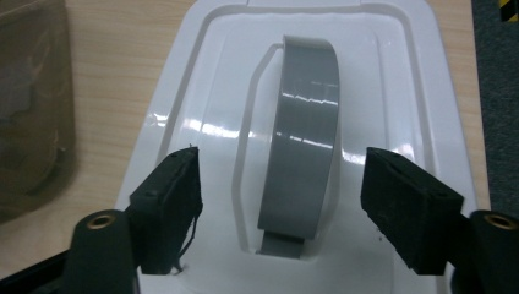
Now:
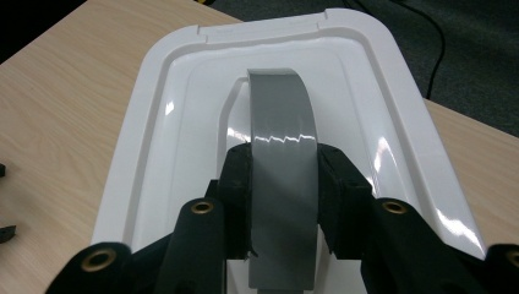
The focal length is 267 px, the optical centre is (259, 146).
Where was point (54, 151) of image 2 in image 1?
out of view
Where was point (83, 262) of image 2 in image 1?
on the gripper
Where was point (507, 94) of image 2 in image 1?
out of view
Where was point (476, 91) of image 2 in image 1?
out of view
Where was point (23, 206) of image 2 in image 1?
out of view
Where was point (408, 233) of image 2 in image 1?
on the gripper
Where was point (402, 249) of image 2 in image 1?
on the gripper
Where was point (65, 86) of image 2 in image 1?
out of view
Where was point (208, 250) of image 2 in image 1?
on the gripper
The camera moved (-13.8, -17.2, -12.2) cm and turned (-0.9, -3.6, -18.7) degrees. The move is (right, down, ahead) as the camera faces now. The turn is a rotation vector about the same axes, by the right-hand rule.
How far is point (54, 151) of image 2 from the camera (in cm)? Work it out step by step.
In image 1: out of view, so can't triangulate
Estimated depth ≈ 37.3 cm
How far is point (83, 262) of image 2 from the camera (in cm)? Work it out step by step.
In image 1: it moves with the camera, so can't triangulate
Estimated depth ≈ 5.5 cm
